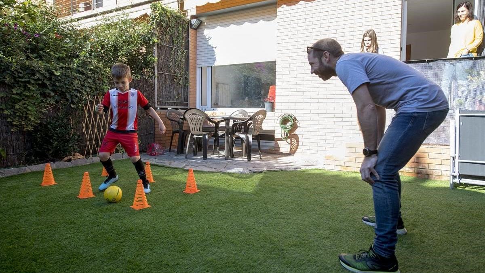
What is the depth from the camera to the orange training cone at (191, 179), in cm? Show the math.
Edge pixels: (189, 168), (196, 192)
True span parallel to the image plane ~ 32.4 cm
Span in pixels = sqrt((196 - 189)**2 + (192 - 168)**2) = 25 px
Focal length ~ 310 px
Depth = focal length * true span / span in pixels = 310 * 32.4 / 25 = 401.8 cm
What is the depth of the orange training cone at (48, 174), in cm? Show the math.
Edge pixels: (48, 163), (48, 186)
True span parallel to the image plane ~ 33.0 cm
Span in pixels = 186 - 163 = 23 px
Depth = focal length * true span / span in pixels = 310 * 33.0 / 23 = 444.8 cm
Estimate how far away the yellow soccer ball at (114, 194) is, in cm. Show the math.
Edge pixels: (103, 194), (122, 194)
True span parallel to the image plane ~ 21.5 cm
Span in pixels = 122 - 103 = 19 px
Depth = focal length * true span / span in pixels = 310 * 21.5 / 19 = 350.8 cm
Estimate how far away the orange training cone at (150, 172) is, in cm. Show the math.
Edge pixels: (146, 161), (151, 182)
True span parallel to the image plane ~ 32.8 cm
Span in pixels = sqrt((151 - 146)**2 + (182 - 161)**2) = 22 px
Depth = focal length * true span / span in pixels = 310 * 32.8 / 22 = 462.2 cm
